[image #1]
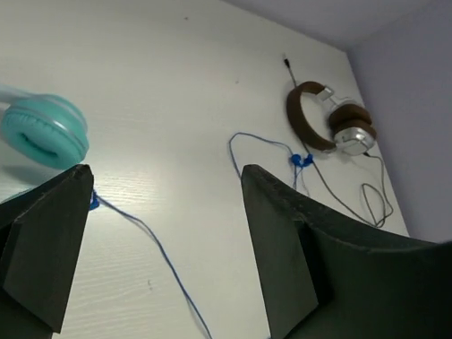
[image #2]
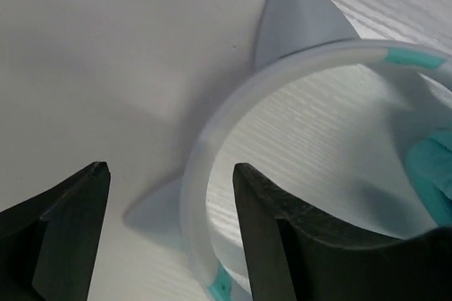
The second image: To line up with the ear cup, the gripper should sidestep right.
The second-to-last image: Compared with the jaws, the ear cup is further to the left in the image.
